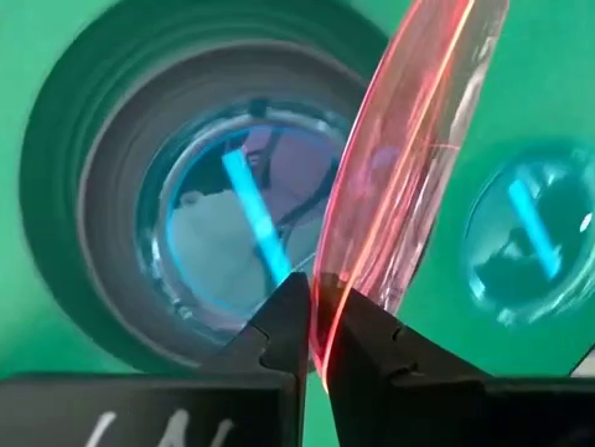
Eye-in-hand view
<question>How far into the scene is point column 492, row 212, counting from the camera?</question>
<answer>From the lens, point column 492, row 212 is about 316 millimeters away.</answer>
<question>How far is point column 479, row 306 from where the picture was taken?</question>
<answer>Point column 479, row 306 has a depth from the camera of 329 millimeters.</answer>
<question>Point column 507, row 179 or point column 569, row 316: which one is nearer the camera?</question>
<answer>Between point column 507, row 179 and point column 569, row 316, the one that comes first in depth is point column 507, row 179.</answer>
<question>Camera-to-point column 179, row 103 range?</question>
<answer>In camera coordinates, point column 179, row 103 has a depth of 213 millimeters.</answer>
